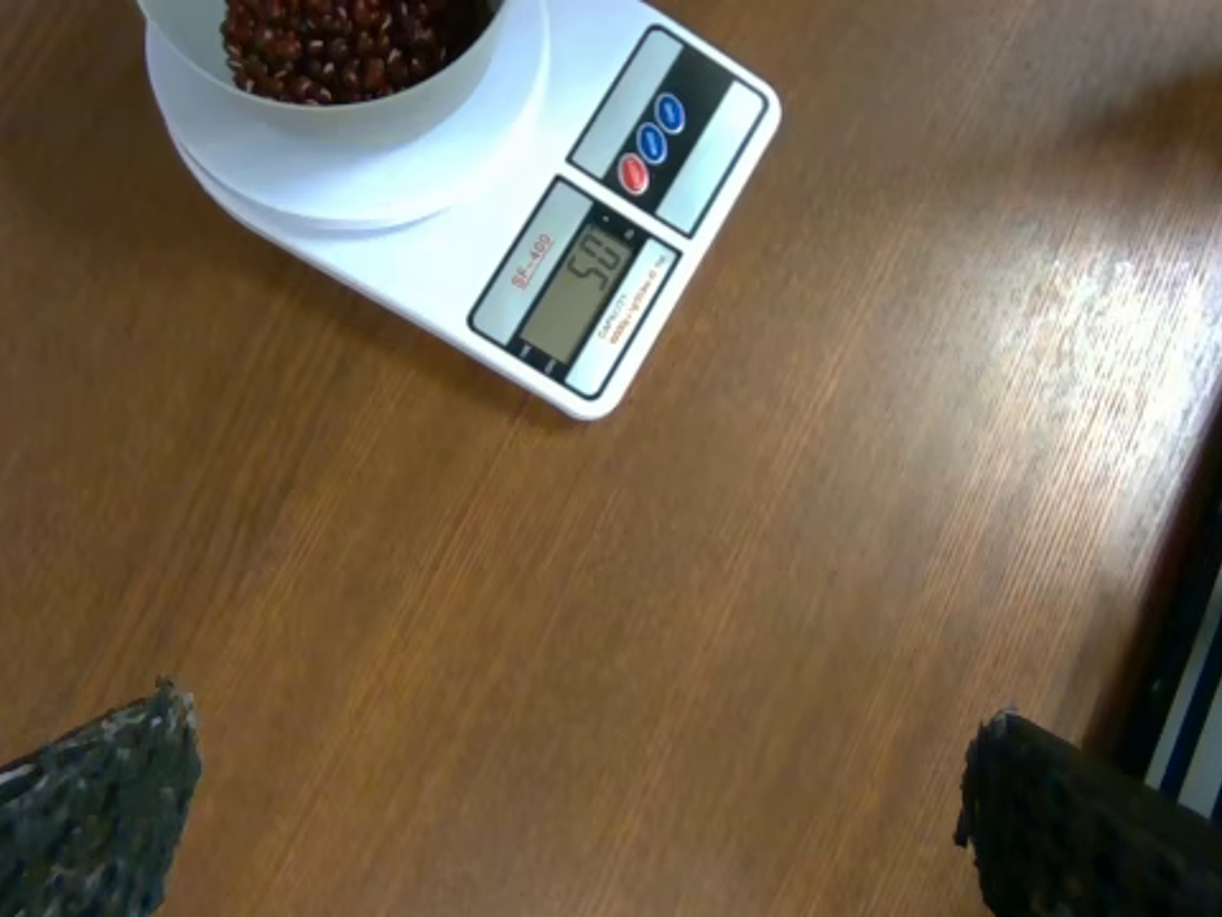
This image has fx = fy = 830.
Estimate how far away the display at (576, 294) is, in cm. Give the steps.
Real span ≈ 5.0 cm
Endpoints: (543, 350), (612, 236)
Span in pixels = √((612 − 543)² + (350 − 236)²) = 133 px
Depth = focal length × real span ÷ span in pixels = 830 × 5.0 ÷ 133 = 31.2 cm
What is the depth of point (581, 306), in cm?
30.5
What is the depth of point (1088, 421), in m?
0.329
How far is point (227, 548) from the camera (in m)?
0.304
